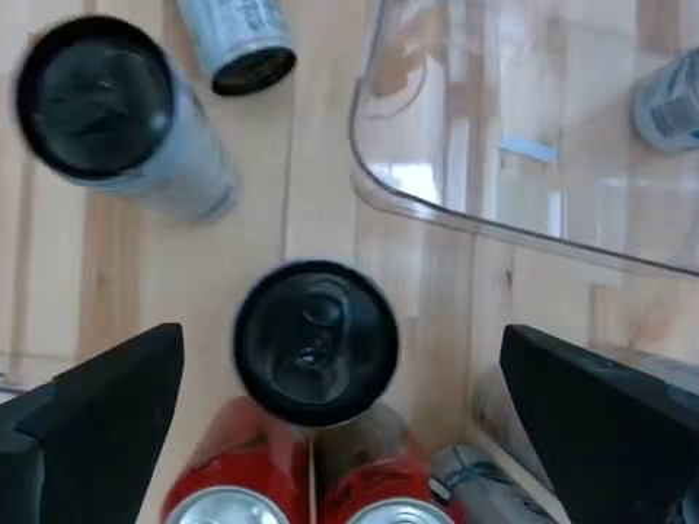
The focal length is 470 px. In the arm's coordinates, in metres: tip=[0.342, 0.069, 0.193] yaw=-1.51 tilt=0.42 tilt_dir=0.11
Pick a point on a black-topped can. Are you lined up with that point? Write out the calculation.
Black-topped can: pixel (313, 342)
Spot straight below the gripper: (333, 331)
Error right in the image ≈ -0.006 m
Error up in the image ≈ -0.004 m
Image right, in the arm's axes = (cos(yaw), sin(yaw)) = (cos(-1.51), sin(-1.51)) = (0.061, -0.998)
Image up, in the arm's axes = (-sin(yaw), cos(yaw)) = (0.998, 0.061)
Move = error right * image right + error up * image up = -0.006 * (0.061, -0.998) + (-0.004) * (0.998, 0.061) = (-0.004, 0.006) m
Target = tip + move = (0.342, 0.069) + (-0.004, 0.006) = (0.338, 0.075) m
Distance to move = sqrt((-0.004)^2 + 0.006^2) = 0.007 m
Lined up (within 0.02 m)? 0.007 < 0.02, so yes
